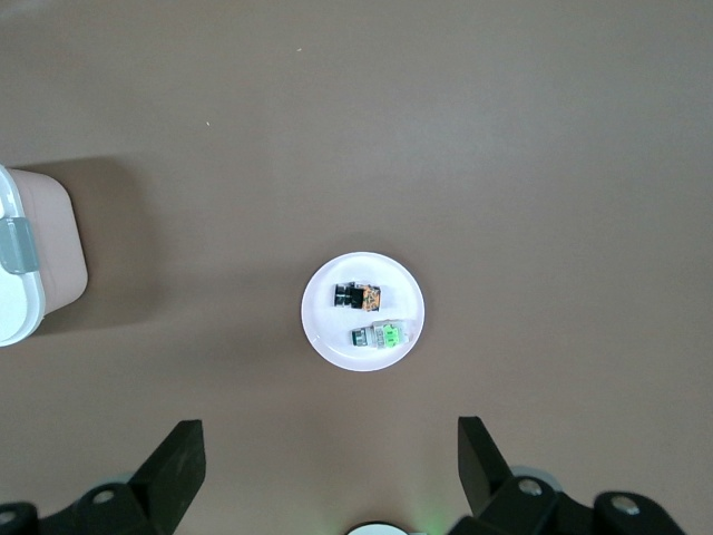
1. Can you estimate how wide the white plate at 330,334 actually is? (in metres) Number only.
0.187
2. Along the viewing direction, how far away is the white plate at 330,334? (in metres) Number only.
0.664
